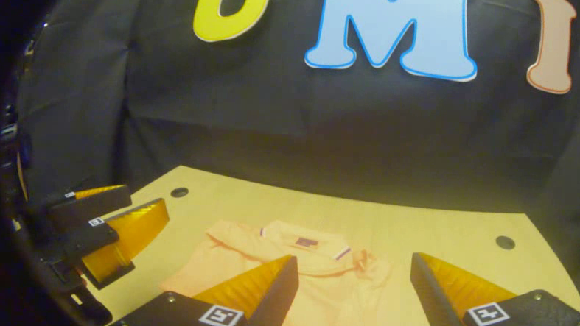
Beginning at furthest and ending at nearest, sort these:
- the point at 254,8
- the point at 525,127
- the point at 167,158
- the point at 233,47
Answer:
the point at 167,158 > the point at 233,47 > the point at 254,8 > the point at 525,127

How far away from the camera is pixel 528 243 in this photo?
0.29m

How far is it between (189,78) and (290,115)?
336 millimetres

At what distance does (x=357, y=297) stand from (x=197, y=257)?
29.4 cm

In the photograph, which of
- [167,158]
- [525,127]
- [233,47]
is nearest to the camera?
[525,127]

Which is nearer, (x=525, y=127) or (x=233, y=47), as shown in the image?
(x=525, y=127)

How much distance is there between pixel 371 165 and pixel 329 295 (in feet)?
1.07

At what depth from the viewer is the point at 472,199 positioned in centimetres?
44.6

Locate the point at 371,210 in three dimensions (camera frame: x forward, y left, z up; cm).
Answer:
(51.7, -18.5, -12.9)

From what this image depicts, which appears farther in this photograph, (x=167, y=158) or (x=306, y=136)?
(x=167, y=158)

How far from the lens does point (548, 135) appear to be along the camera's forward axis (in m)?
0.28

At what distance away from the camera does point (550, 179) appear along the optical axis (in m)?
0.32

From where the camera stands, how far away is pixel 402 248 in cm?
39.3

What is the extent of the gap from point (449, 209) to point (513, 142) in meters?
0.25

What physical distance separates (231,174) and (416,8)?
0.65m

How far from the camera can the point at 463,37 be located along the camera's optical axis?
29.3cm

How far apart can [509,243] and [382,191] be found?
0.35 metres

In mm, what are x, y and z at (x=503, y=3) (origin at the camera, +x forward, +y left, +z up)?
(206, -384, 375)

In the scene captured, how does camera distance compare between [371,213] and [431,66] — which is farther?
[371,213]

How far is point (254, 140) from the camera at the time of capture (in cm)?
58.4

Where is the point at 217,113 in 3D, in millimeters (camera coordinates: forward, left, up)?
(593, 197, 142)

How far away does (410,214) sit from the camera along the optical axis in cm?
48.9

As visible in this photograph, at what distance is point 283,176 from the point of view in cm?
60.7
